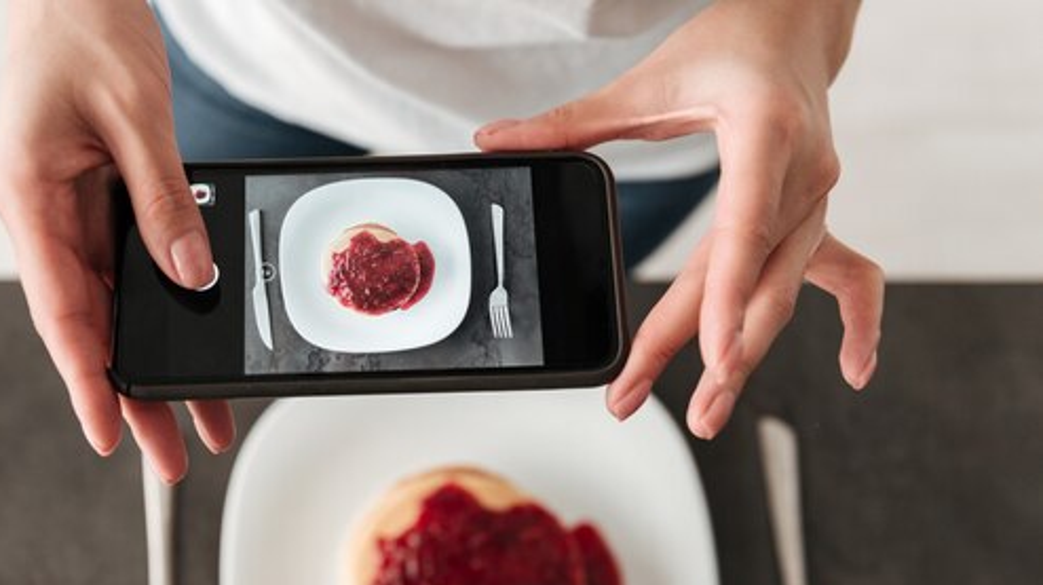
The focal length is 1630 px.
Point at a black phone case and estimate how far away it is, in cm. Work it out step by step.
Position in the image: (400, 379)
Opposite edges: (108, 370), (623, 286)
Size in the image = √((623 − 108)² + (370 − 286)²) = 522 px
Actual size ≈ 16.9 cm
Distance = focal length × actual size ÷ size in the image = 1630 × 16.9 ÷ 522 = 52.8 cm
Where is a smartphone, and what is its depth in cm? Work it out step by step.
Position in the image: (381, 279)
Opposite edges: (115, 305), (617, 258)
Size in the image = √((617 − 115)² + (305 − 258)²) = 504 px
Actual size ≈ 16.7 cm
Distance = focal length × actual size ÷ size in the image = 1630 × 16.7 ÷ 504 = 54.0 cm
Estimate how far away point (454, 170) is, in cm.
54.6
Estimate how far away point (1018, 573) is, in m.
0.694
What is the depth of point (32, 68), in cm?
53.1
